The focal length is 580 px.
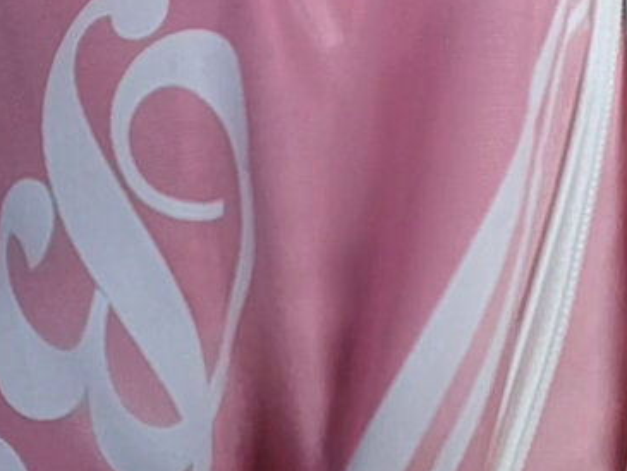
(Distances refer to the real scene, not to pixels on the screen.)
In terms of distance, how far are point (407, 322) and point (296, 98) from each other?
0.045 metres

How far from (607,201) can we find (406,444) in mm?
64

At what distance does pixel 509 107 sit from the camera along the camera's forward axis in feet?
0.352

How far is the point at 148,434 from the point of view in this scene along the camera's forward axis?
0.091 metres

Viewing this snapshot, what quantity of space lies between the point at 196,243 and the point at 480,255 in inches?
1.97

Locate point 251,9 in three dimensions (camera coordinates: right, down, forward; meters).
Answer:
(-0.012, -0.043, 0.105)

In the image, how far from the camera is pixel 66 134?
9.7 centimetres

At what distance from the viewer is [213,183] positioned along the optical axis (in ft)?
0.322

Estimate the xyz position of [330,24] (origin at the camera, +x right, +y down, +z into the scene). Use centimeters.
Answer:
(0.3, -4.1, 10.8)

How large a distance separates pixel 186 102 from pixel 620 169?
8.9 centimetres

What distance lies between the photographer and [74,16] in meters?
0.101

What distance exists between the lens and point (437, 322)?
9.9 centimetres

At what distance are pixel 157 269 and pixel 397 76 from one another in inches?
2.22

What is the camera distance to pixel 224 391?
93mm

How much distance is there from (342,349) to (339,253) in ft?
0.054

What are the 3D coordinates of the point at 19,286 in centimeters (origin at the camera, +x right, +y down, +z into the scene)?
(-5.1, 0.7, 9.2)

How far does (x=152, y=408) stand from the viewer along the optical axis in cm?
9.1

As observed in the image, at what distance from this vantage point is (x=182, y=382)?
0.305 feet
